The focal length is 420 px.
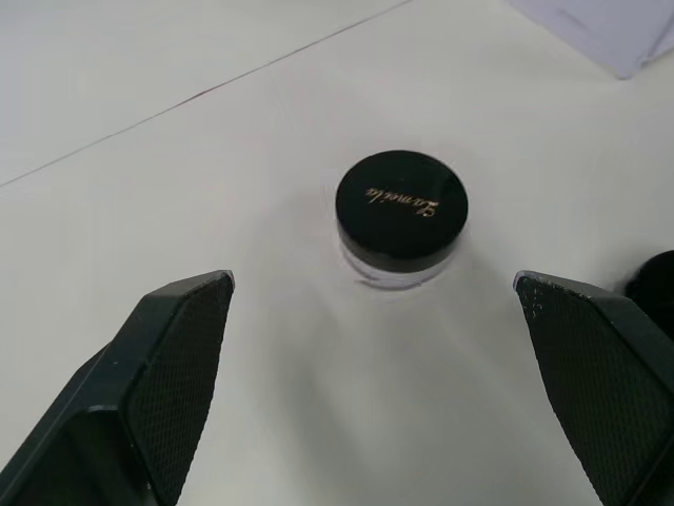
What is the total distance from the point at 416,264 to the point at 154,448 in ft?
0.370

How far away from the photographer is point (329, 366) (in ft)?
0.519

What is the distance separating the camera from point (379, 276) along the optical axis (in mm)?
168

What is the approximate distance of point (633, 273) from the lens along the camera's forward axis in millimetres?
159

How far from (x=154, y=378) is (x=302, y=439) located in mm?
95

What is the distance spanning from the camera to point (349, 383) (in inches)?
6.09

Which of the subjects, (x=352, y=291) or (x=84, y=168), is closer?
(x=352, y=291)

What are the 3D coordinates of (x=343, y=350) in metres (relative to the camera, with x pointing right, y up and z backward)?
(0.003, -0.039, -0.161)

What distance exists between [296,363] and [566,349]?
0.102m

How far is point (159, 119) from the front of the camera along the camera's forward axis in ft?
0.796

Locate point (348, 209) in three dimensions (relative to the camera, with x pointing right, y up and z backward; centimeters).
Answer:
(0.4, 1.6, -16.1)

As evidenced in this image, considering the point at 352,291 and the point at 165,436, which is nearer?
the point at 165,436

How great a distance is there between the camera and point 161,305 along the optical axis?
0.072m

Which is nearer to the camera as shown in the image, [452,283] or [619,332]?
[619,332]

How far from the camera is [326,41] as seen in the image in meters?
0.260

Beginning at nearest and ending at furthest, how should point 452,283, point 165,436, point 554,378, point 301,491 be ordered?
1. point 165,436
2. point 554,378
3. point 301,491
4. point 452,283

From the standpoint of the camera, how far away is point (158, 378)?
0.063m

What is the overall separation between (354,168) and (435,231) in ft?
0.137

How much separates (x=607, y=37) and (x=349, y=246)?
188 millimetres

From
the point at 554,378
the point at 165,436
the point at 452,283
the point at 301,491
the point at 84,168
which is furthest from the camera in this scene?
the point at 84,168

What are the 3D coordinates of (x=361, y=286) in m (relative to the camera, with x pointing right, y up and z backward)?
(0.011, -0.015, -0.174)

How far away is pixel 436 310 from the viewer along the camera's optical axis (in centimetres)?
16.5

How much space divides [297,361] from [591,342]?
109mm
